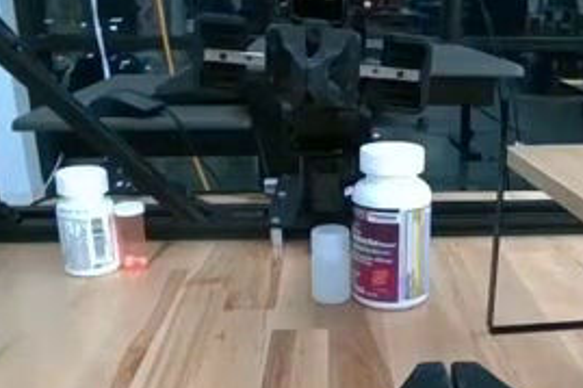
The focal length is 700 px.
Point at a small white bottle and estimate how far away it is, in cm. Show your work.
Pixel: (330, 263)
Edge pixels: (330, 224), (330, 304)
Span in pixels = 304 - 224 = 80 px
True span ~ 6.9 cm
Depth = focal length * true span / span in pixels = 700 * 6.9 / 80 = 60.4 cm
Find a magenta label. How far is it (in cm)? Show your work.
Pixel: (389, 252)
Edge pixels: (390, 211), (390, 302)
Span in pixels = 302 - 211 = 91 px
True span ~ 7.7 cm
Depth = focal length * true span / span in pixels = 700 * 7.7 / 91 = 59.2 cm
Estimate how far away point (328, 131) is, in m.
0.72
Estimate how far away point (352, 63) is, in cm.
52.5
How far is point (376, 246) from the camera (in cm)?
56.9
